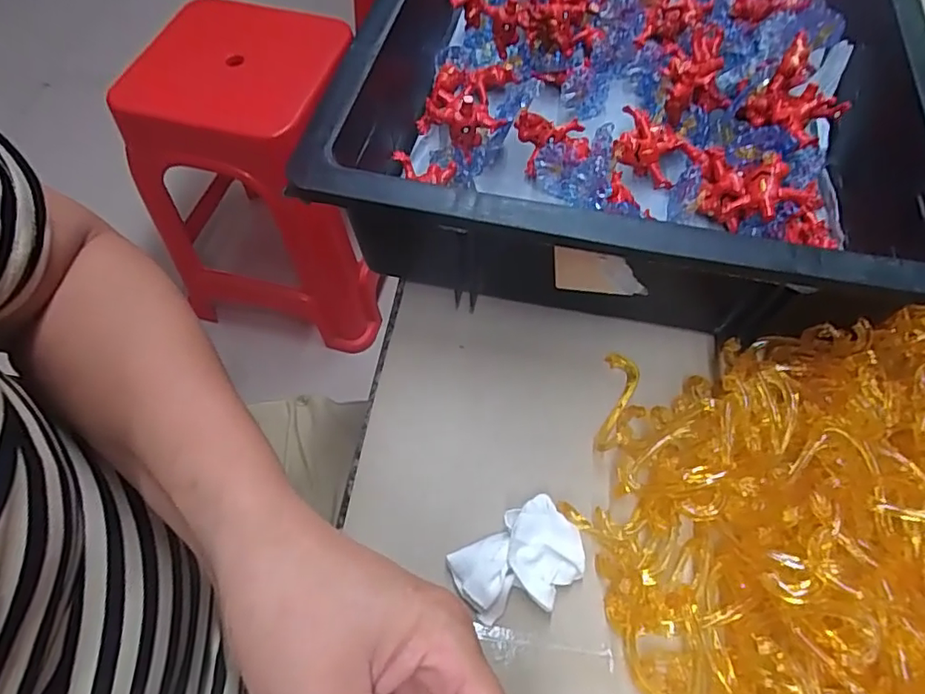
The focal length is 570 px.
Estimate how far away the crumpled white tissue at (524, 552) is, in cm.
25.4
